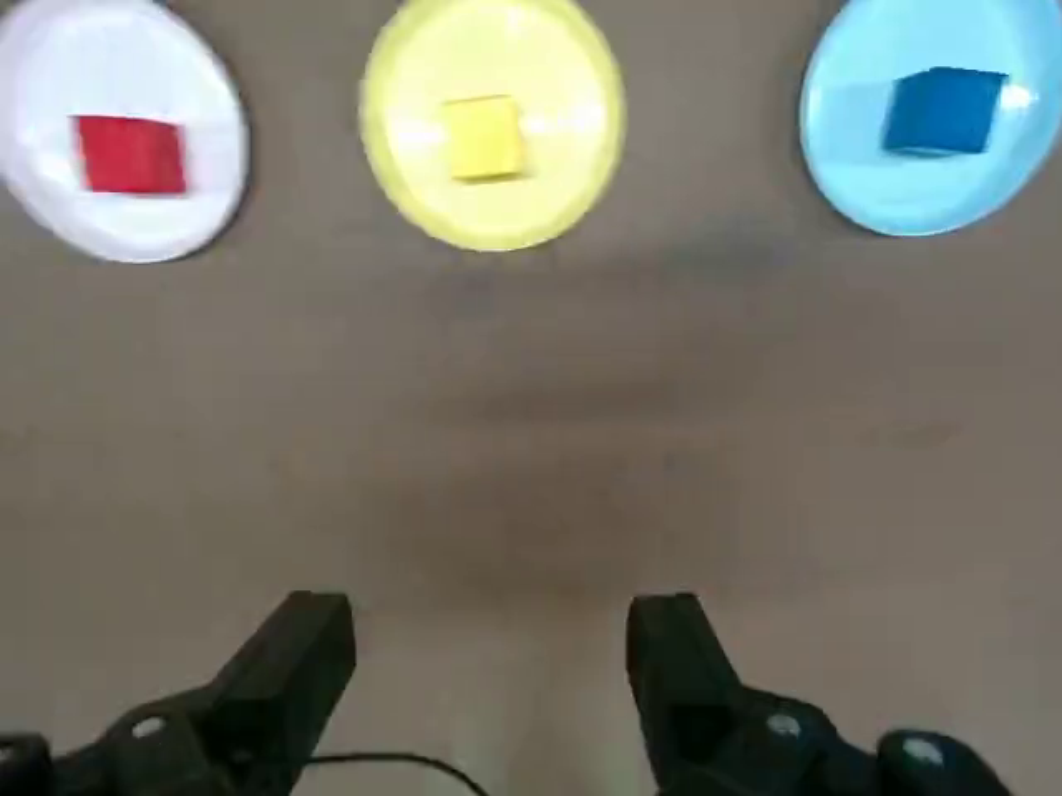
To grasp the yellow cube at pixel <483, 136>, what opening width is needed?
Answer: approximately 1.9 inches
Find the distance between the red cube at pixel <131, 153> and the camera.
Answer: approximately 17.3 inches
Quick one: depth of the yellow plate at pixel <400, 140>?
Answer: approximately 18.6 inches
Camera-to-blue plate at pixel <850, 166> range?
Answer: approximately 18.9 inches
